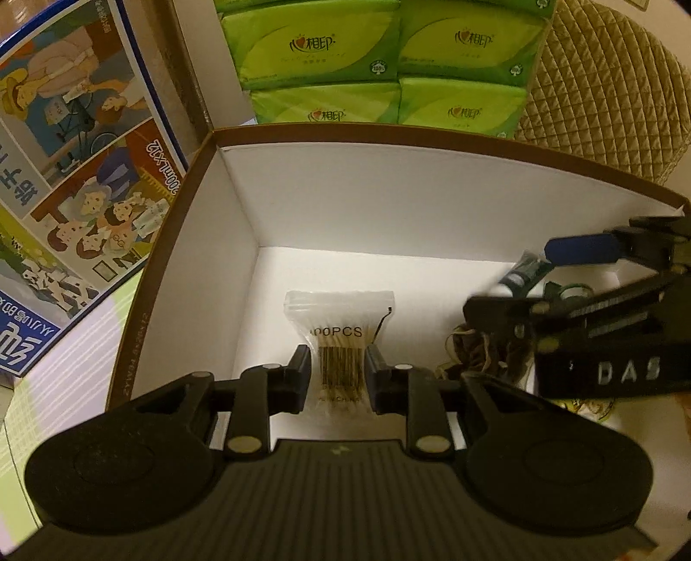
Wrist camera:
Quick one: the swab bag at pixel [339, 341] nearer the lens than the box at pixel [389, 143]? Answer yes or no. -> No
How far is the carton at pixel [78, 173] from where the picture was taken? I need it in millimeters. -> Approx. 152mm
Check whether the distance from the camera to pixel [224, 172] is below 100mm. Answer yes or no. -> No
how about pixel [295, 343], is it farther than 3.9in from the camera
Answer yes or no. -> Yes
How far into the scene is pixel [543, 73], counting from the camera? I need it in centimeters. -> Approx. 49.1cm
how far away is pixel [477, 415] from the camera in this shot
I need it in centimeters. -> Approx. 7.1cm
